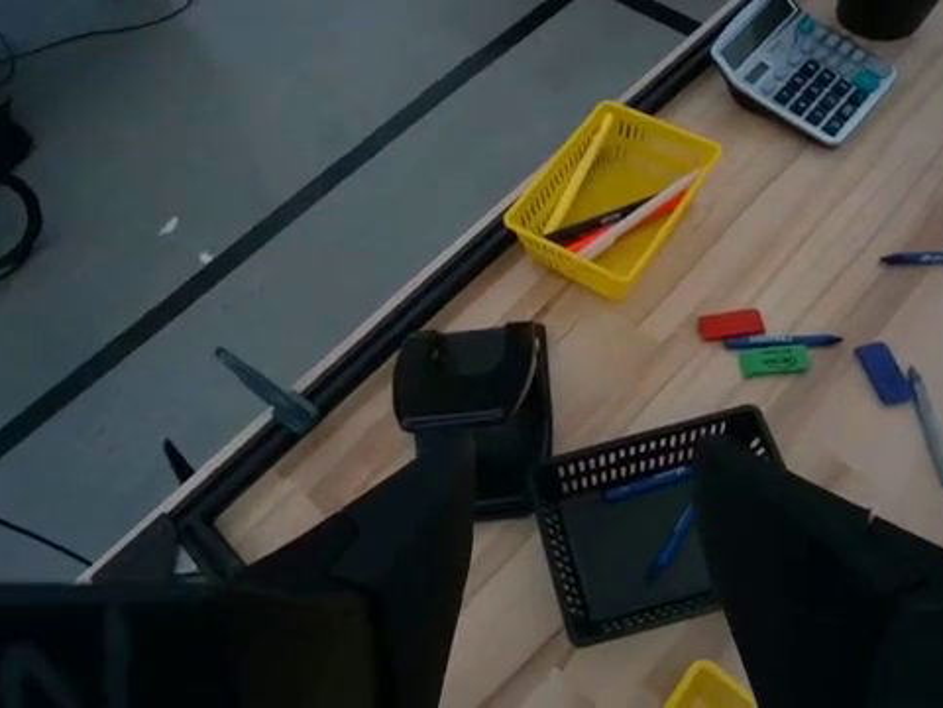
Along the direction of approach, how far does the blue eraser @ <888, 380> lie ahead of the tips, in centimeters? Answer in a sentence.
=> The fingertips would draw even with the blue eraser @ <888, 380> after a forward move of 33.0 centimeters.
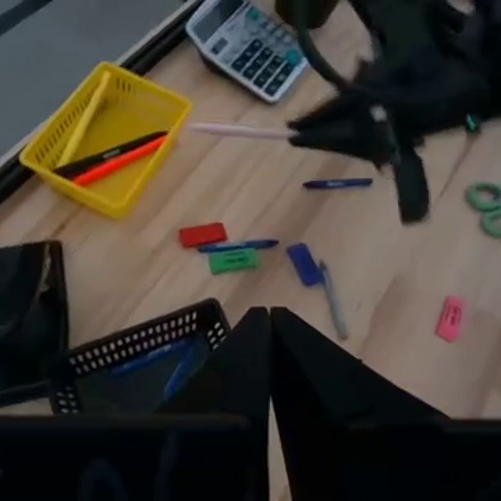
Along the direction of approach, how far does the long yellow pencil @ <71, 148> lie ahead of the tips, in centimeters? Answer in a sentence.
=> The fingertips would draw even with the long yellow pencil @ <71, 148> after a forward move of 38.8 centimeters.
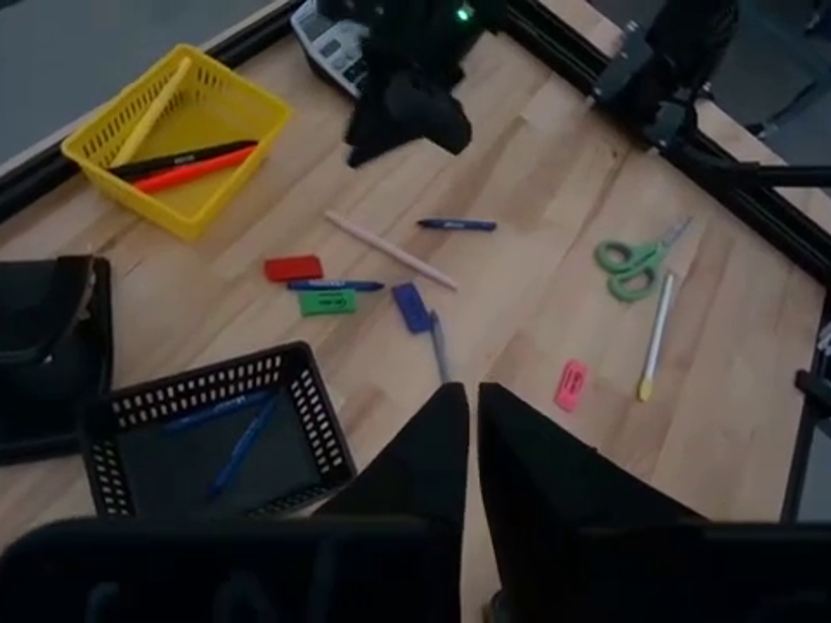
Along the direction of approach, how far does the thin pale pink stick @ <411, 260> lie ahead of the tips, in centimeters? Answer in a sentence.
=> The fingertips would draw even with the thin pale pink stick @ <411, 260> after a forward move of 42.8 centimeters.
